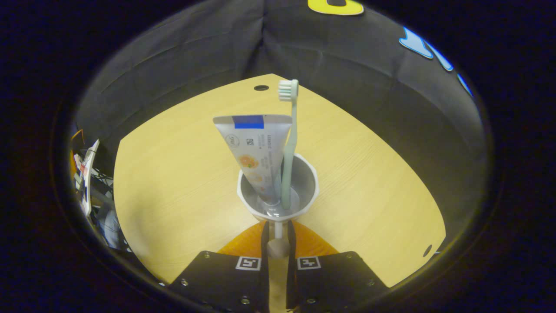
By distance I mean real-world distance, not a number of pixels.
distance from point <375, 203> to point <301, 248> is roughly 23.2 centimeters
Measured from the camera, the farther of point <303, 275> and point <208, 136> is point <208, 136>.
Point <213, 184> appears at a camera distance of 24.7 centimeters.
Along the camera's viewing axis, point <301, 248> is 8.4 centimeters out.
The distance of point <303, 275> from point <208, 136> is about 35.1 centimeters.
